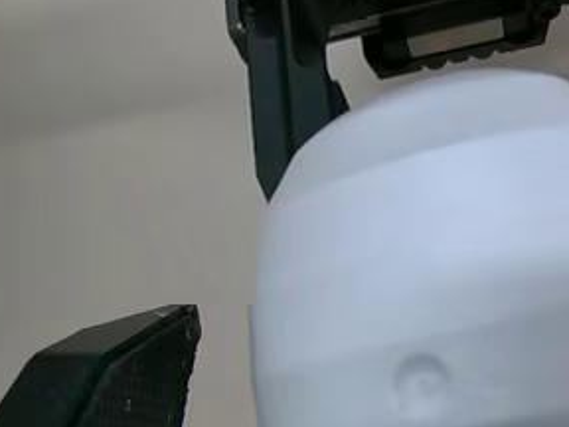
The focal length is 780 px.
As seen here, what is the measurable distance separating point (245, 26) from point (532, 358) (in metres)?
0.081

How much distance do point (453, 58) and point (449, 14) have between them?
0.43 inches

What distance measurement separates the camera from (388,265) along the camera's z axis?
80 mm

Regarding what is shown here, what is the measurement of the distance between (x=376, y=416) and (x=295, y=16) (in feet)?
0.252

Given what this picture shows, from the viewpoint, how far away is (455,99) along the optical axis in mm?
96

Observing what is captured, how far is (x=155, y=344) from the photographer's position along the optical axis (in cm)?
8.4

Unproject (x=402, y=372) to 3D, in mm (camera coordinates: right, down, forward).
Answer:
(12, 16, 74)

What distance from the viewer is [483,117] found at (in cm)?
9.1

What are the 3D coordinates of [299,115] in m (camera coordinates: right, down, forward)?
(0.003, -0.015, 0.123)

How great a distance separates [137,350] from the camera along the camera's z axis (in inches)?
3.14

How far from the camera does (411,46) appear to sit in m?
0.153

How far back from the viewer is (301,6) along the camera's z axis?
13.2cm

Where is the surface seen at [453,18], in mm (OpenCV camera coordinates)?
(33, -37, 148)

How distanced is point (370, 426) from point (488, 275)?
19 mm

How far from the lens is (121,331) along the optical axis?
0.281 feet

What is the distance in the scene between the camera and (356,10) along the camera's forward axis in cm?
14.6
